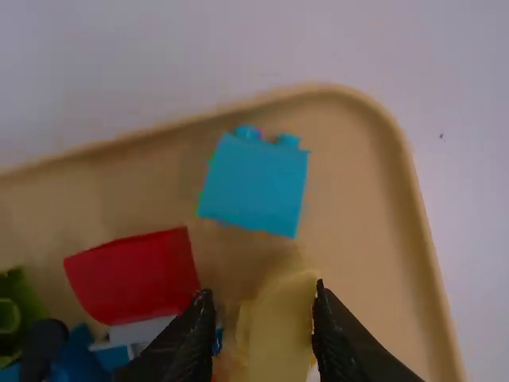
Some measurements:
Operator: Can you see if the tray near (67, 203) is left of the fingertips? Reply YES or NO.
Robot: YES
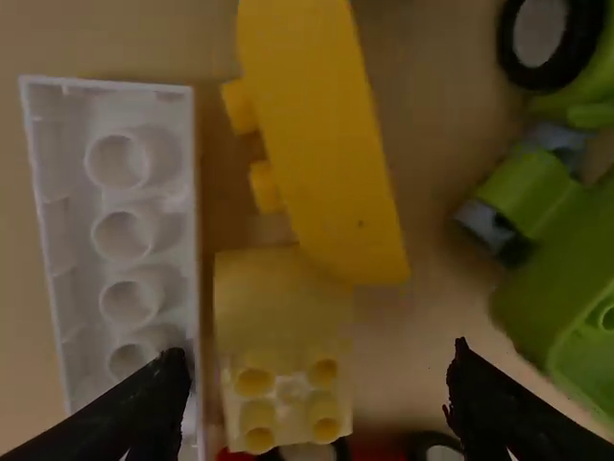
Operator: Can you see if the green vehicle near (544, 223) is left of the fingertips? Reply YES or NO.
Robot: NO
